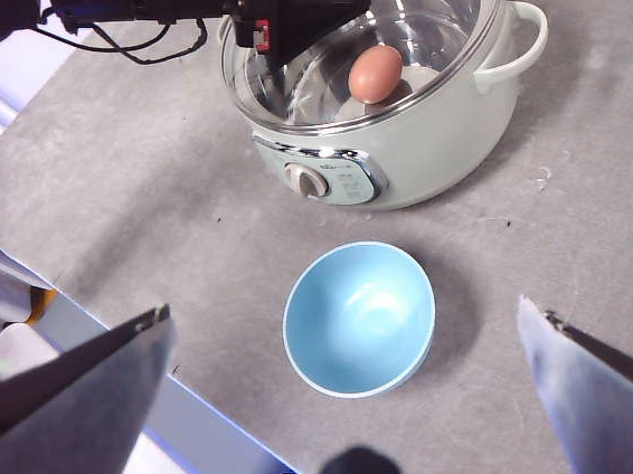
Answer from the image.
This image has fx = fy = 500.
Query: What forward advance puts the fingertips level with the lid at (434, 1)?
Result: 40.3 cm
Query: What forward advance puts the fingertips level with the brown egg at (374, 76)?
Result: 34.8 cm
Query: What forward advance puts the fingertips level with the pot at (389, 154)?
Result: 25.6 cm
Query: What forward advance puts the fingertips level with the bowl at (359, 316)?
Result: 24.9 cm
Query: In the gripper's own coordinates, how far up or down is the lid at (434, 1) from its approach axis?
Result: Up by 9.2 cm
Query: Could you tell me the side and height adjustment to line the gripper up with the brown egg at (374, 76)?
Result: Right by 2.0 cm, then up by 3.0 cm
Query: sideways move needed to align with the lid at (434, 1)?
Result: Right by 7.8 cm
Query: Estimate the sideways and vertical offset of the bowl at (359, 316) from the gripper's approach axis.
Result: Right by 0.7 cm, then down by 15.6 cm
